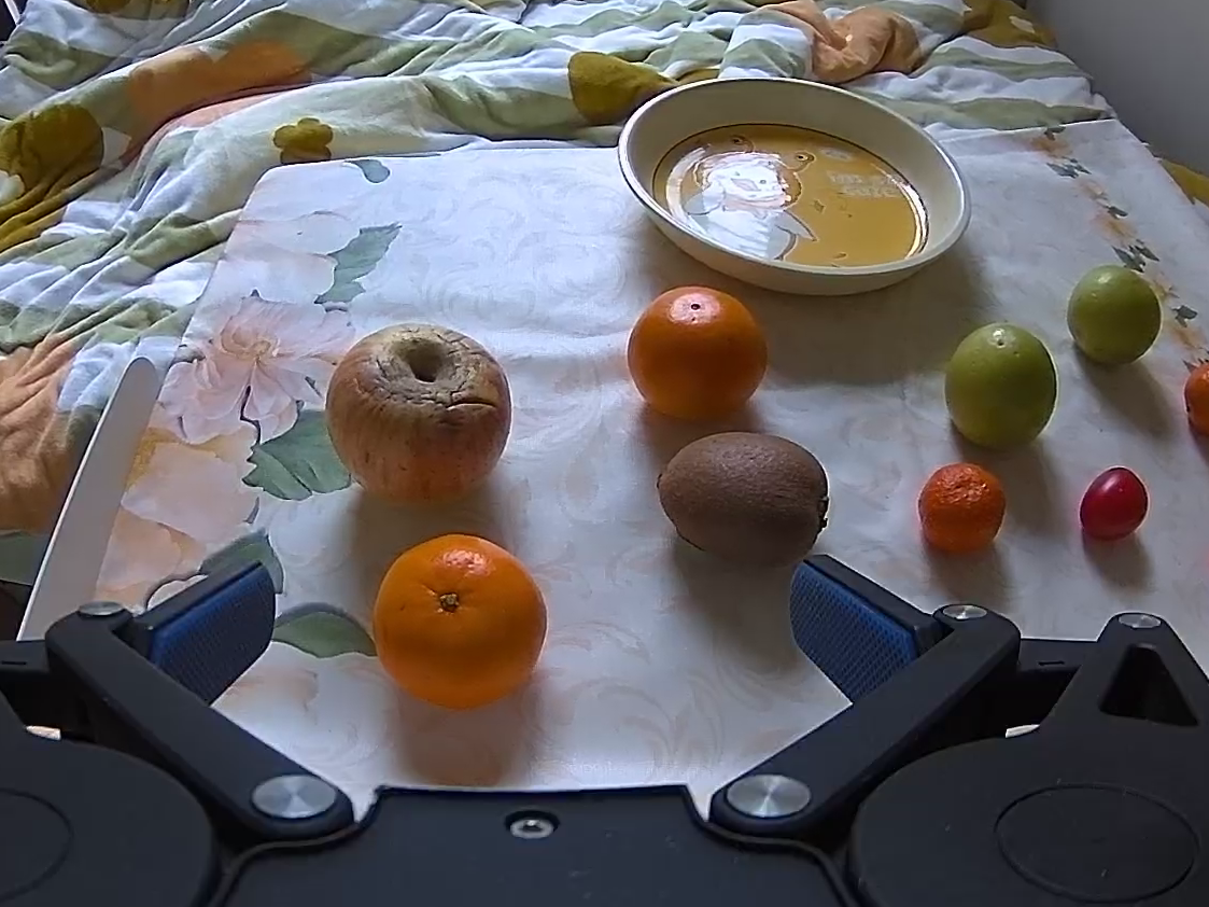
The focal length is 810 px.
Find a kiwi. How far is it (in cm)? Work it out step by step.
Position in the image: (744, 496)
Edges: (659, 498), (827, 498)
Size in pixels = 827 − 659 = 168 px
Actual size ≈ 6.0 cm
Distance = focal length × actual size ÷ size in pixels = 810 × 6.0 ÷ 168 = 28.9 cm
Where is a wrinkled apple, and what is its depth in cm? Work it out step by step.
Position in the image: (418, 410)
Edges: (325, 414), (510, 414)
Size in pixels = 510 − 325 = 185 px
Actual size ≈ 6.7 cm
Distance = focal length × actual size ÷ size in pixels = 810 × 6.7 ÷ 185 = 29.3 cm
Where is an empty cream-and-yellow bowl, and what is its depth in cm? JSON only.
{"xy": [945, 168], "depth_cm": 40.6}
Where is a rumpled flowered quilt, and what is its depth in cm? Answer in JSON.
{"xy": [100, 148], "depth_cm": 87.3}
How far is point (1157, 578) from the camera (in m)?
0.26
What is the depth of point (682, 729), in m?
0.25
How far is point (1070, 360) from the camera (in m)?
0.34
